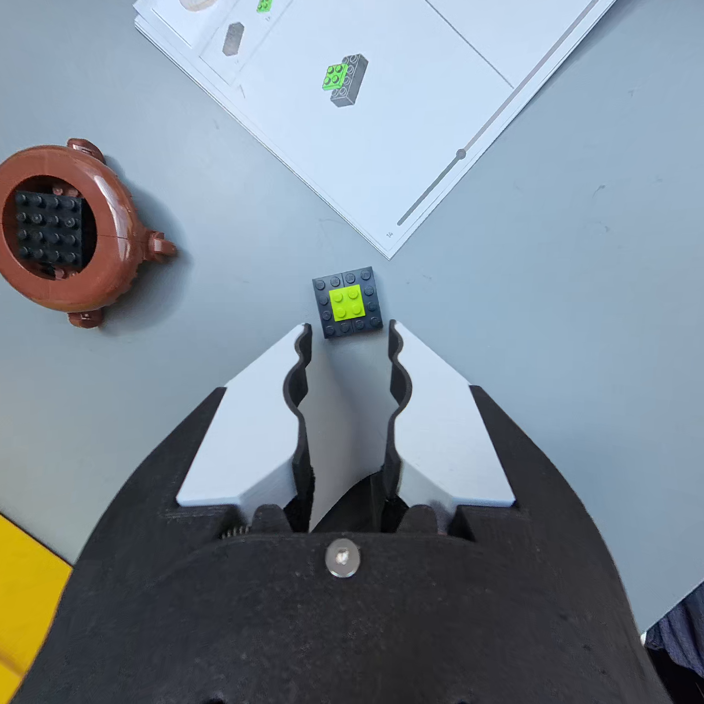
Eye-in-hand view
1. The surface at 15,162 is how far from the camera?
138 mm.
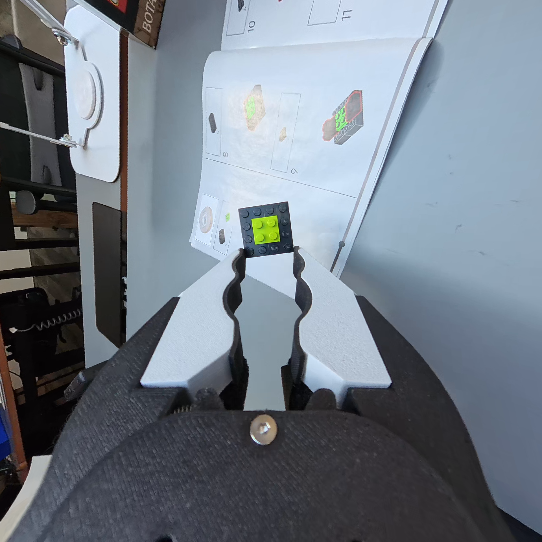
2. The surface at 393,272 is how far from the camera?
163 mm.
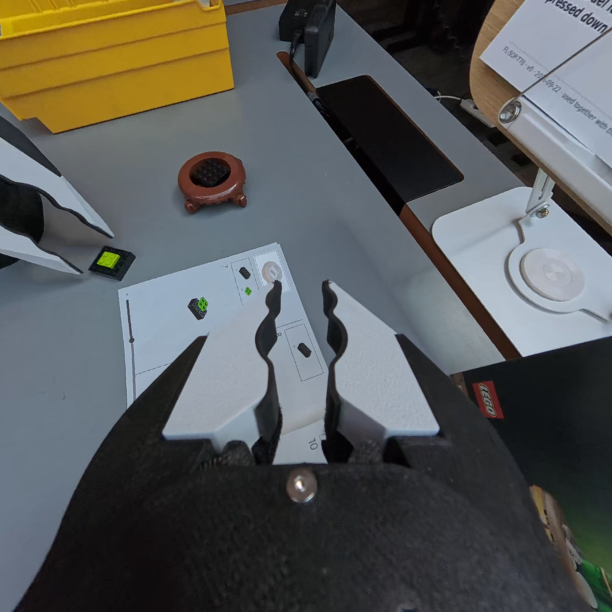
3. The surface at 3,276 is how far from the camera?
276 mm.
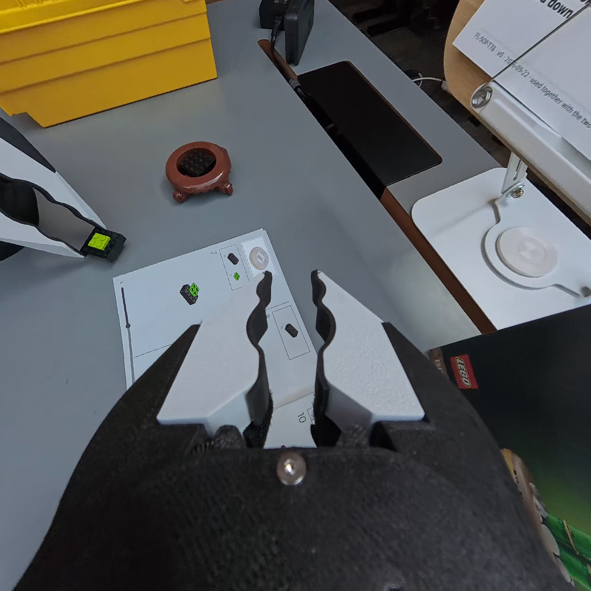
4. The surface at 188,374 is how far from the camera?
75 mm.
